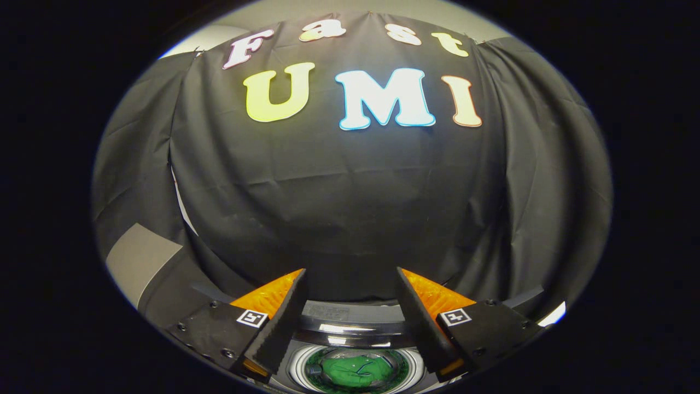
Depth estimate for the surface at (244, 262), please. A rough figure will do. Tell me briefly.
Roughly 83 cm.
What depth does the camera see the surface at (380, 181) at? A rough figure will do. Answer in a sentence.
The camera is 68 cm from the surface at (380, 181).
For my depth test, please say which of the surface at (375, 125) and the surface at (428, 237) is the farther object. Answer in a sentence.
I think the surface at (428, 237).
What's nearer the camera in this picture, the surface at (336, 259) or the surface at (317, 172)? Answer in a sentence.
The surface at (317, 172) is the nearer one.
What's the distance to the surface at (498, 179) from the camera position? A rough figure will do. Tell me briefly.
Around 61 cm.
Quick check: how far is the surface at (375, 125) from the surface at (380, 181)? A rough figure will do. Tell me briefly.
25 cm or so.
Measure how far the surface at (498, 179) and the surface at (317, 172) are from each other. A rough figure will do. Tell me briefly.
Looks like 80 cm.
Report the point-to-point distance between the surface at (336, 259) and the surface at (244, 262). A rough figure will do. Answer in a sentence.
That's roughly 55 cm.
